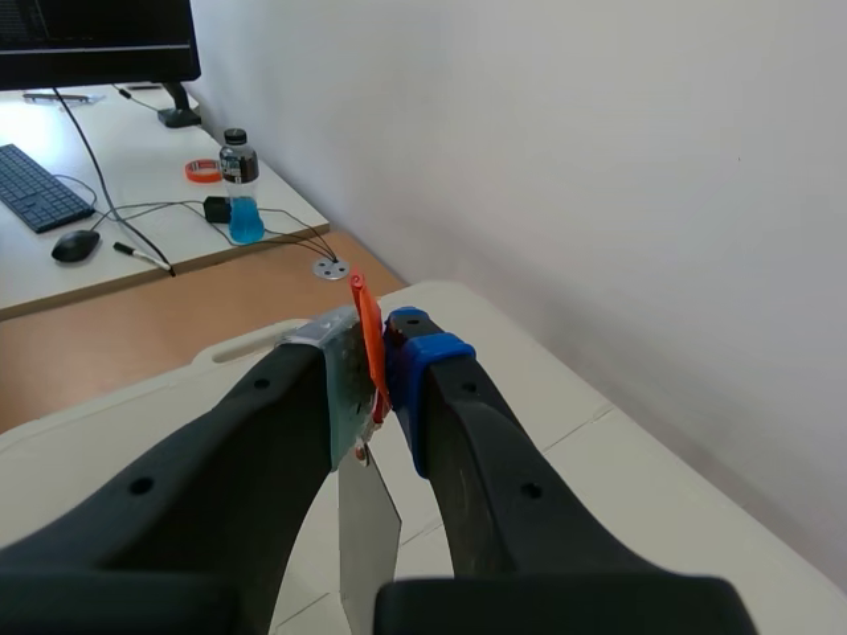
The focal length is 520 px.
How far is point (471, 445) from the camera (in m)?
0.075
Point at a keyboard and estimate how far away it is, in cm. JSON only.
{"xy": [39, 184], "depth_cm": 110.7}
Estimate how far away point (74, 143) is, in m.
1.303
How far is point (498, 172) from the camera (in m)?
0.745
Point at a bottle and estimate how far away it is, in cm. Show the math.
Position in the image: (241, 200)
Edges: (235, 128), (248, 242)
Apparent size = √((248 - 235)² + (242 - 128)²) = 115 px
Real size ≈ 22.9 cm
Depth = focal length × real size / apparent size = 520 × 22.9 / 115 = 103.5 cm
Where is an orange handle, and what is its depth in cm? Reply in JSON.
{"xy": [373, 339], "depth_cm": 11.9}
